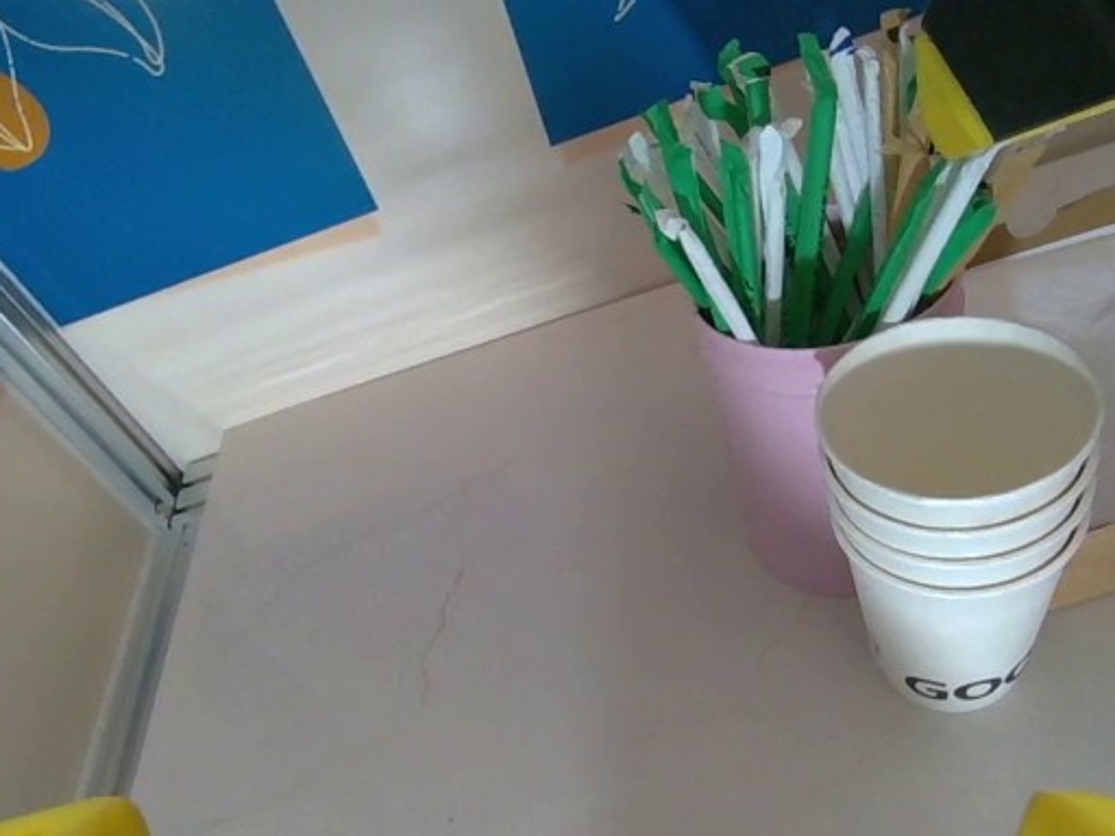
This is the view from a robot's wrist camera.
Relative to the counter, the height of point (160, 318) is 10.7 cm.
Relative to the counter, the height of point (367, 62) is 21.2 cm.
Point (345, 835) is 0.0 cm above the counter.
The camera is 36.9 cm above the counter.
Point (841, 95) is 20.2 cm above the counter.
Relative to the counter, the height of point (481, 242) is 7.8 cm.
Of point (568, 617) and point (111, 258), point (568, 617) is lower.
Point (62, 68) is 26.9 cm above the counter.
